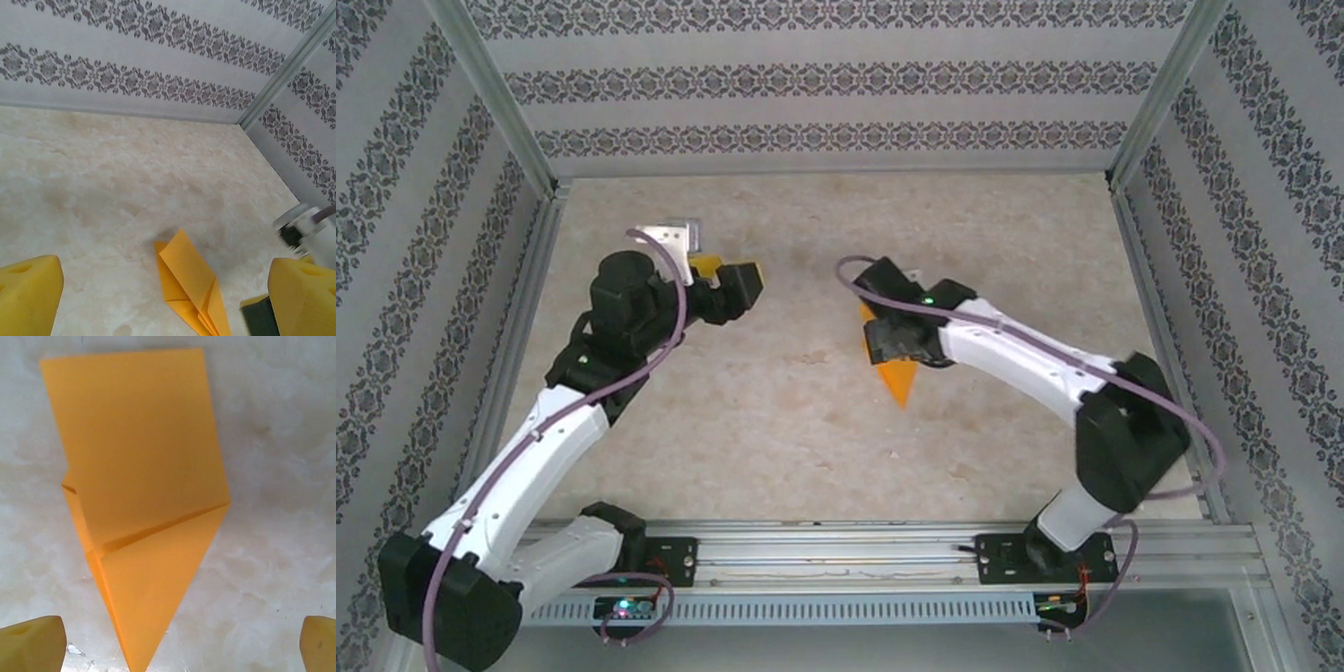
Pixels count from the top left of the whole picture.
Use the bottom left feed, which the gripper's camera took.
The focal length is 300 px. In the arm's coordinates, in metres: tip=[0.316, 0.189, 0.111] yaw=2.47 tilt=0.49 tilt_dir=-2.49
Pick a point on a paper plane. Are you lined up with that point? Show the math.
Paper plane: at (141, 486)
Spot straight below the gripper: (164, 579)
Gap right in the picture ≈ -0.014 m
Gap up in the picture ≈ 0.056 m
Picture right, in the arm's axes = (cos(yaw), sin(yaw)) = (cos(2.47), sin(2.47)) = (-0.783, 0.622)
Picture up, in the arm's axes = (-sin(yaw), cos(yaw)) = (-0.622, -0.783)
Move = gap right × picture right + gap up × picture up = -0.014 × (-0.783, 0.622) + 0.056 × (-0.622, -0.783) = (-0.024, -0.053) m
Target = tip + move = (0.316, 0.189) + (-0.024, -0.053) = (0.292, 0.136) m
Length of the move = √((-0.024)² + (-0.053)²) = 0.058 m
Lined up (within 0.02 m)? 0.058 ≥ 0.02, so no
